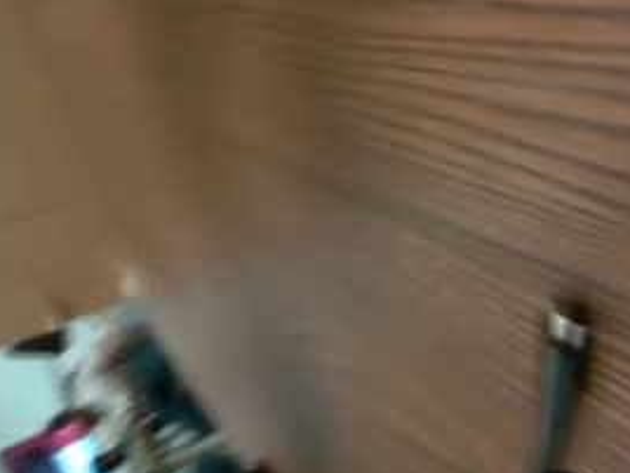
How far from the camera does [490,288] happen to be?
8.20 inches

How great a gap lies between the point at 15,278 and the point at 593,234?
31.60 inches

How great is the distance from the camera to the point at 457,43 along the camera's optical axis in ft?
0.596

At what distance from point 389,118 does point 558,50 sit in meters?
0.071

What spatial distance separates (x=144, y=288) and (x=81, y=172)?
154 millimetres

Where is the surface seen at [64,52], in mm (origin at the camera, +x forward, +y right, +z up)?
(772, -264, 195)

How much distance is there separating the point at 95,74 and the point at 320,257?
41.5 cm

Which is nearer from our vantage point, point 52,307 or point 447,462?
point 447,462

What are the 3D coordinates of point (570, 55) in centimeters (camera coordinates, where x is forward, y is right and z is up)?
(15.3, 4.6, 3.4)

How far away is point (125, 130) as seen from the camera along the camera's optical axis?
0.610 m

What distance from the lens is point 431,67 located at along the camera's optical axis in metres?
0.194

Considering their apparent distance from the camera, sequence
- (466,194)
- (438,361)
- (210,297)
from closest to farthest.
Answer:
(466,194) → (438,361) → (210,297)

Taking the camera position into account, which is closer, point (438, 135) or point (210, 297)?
point (438, 135)

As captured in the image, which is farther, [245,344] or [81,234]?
[81,234]

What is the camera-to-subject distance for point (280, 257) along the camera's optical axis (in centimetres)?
35.7

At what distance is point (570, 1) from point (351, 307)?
17.0 centimetres

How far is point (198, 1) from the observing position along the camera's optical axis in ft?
1.075

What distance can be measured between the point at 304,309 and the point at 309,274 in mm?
31

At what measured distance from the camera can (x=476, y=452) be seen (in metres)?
0.251

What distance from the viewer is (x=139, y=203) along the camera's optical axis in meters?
0.685

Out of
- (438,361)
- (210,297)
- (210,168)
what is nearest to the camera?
(438,361)

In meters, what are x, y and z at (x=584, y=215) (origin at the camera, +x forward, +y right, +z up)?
(0.167, 0.053, 0.004)

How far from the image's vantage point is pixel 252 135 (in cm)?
33.2
